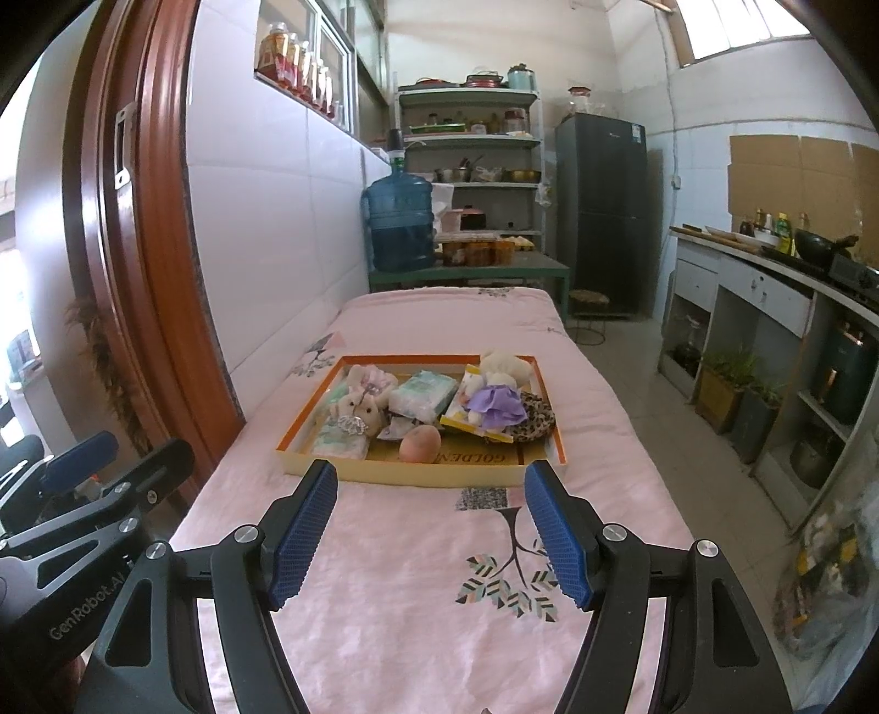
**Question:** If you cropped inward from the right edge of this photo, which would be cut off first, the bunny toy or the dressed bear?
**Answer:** the dressed bear

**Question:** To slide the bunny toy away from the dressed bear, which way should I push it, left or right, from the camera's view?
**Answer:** left

